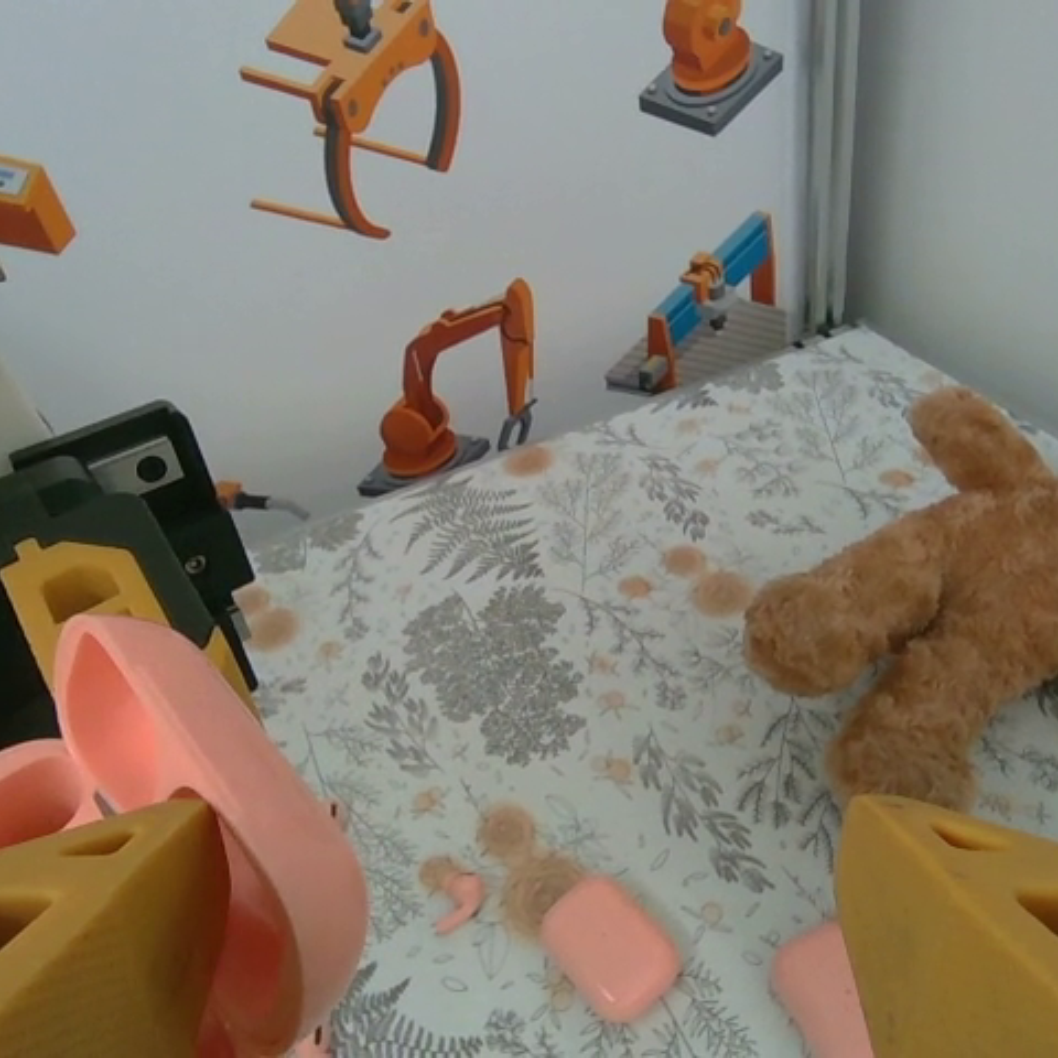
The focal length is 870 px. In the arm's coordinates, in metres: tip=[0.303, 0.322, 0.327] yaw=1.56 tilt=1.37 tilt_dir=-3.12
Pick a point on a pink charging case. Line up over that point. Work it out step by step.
Pink charging case: pixel (605, 942)
Where the gripper would land: below the picture
Offset right in the picture ≈ -0.015 m
Offset up in the picture ≈ 0.134 m
Picture right, in the arm's axes = (cos(yaw), sin(yaw)) = (cos(1.56), sin(1.56)) = (0.011, 1.000)
Picture up, in the arm's axes = (-sin(yaw), cos(yaw)) = (-1.000, 0.011)
Move = offset right * picture right + offset up * picture up = -0.015 * (0.011, 1.000) + 0.134 * (-1.000, 0.011) = (-0.134, -0.014) m
New position = tip + move = (0.303, 0.322) + (-0.134, -0.014) = (0.169, 0.308) m
Length of the move = sqrt((-0.134)^2 + (-0.014)^2) = 0.135 m
Lined up already (within 0.02 m)? 0.135 >= 0.02, so no
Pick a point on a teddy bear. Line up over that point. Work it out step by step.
Teddy bear: pixel (1032, 578)
Where the gripper would land: below the picture
Offset right in the picture ≈ 0.209 m
Offset up in the picture ≈ 0.263 m
Picture right, in the arm's axes = (cos(yaw), sin(yaw)) = (cos(1.56), sin(1.56)) = (0.011, 1.000)
Picture up, in the arm's axes = (-sin(yaw), cos(yaw)) = (-1.000, 0.011)
Move = offset right * picture right + offset up * picture up = 0.209 * (0.011, 1.000) + 0.263 * (-1.000, 0.011) = (-0.261, 0.212) m
New position = tip + move = (0.303, 0.322) + (-0.261, 0.212) = (0.042, 0.534) m
Length of the move = sqrt((-0.261)^2 + 0.212^2) = 0.336 m
Lined up already (within 0.02 m)? 0.336 >= 0.02, so no
